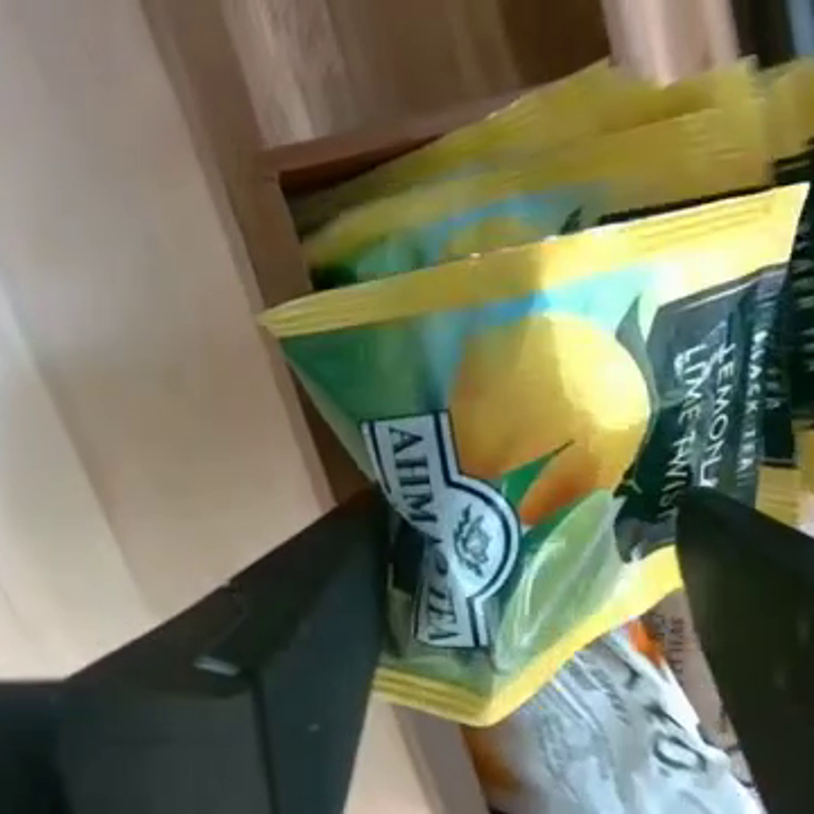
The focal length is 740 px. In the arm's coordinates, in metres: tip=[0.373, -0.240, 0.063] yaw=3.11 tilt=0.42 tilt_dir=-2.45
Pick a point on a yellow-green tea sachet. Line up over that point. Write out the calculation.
Yellow-green tea sachet: pixel (550, 430)
Where the gripper would land: (552, 530)
Error right in the image ≈ -0.007 m
Error up in the image ≈ 0.017 m
Image right, in the arm's axes = (cos(yaw), sin(yaw)) = (cos(3.11), sin(3.11)) = (-1.000, 0.032)
Image up, in the arm's axes = (-sin(yaw), cos(yaw)) = (-0.032, -1.000)
Move = error right * image right + error up * image up = -0.007 * (-1.000, 0.032) + 0.017 * (-0.032, -1.000) = (0.006, -0.017) m
New position = tip + move = (0.373, -0.240) + (0.006, -0.017) = (0.379, -0.257) m
Length of the move = sqrt(0.006^2 + (-0.017)^2) = 0.018 m
Already lined up (within 0.02 m)? 0.018 < 0.02, so yes
